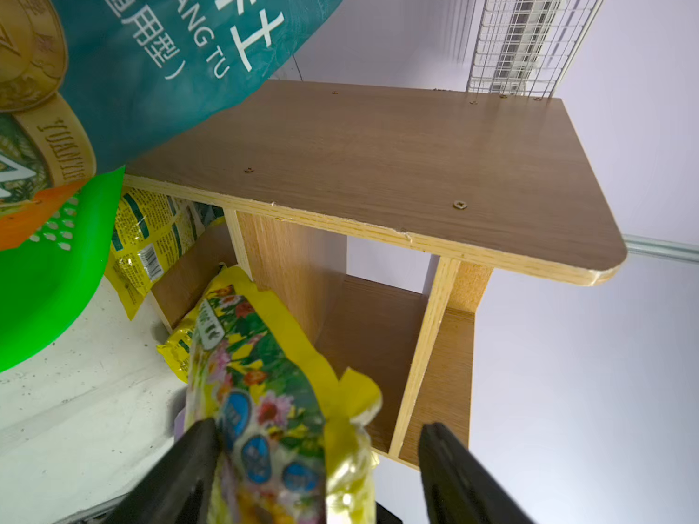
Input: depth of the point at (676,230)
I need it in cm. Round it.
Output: 71 cm
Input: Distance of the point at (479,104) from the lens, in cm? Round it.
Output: 34 cm
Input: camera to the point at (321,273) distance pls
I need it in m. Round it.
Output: 0.44 m
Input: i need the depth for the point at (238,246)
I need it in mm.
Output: 241 mm
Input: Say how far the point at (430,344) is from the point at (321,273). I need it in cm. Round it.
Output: 23 cm
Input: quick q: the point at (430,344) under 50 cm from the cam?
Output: yep
